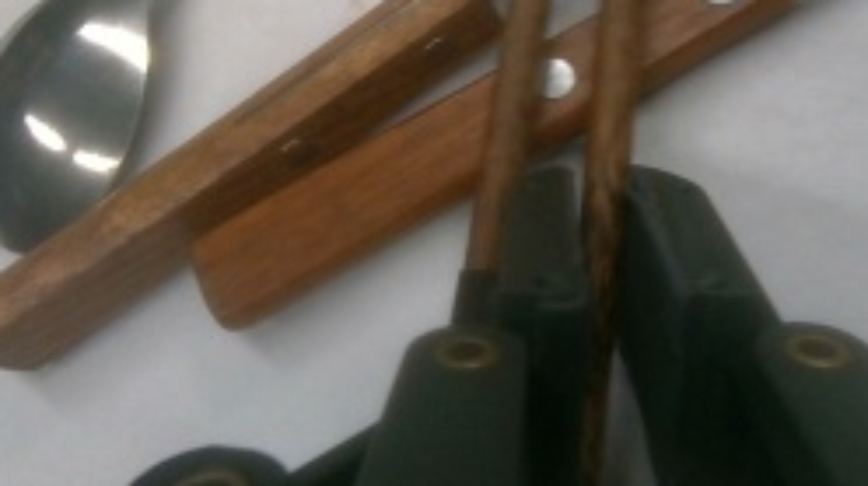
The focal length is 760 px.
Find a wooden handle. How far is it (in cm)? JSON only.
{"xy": [103, 260], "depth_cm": 11.4}
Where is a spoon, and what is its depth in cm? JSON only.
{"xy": [61, 85], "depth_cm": 13.6}
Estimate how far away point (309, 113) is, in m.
0.114
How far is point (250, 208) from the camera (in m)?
0.120
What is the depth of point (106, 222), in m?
0.115
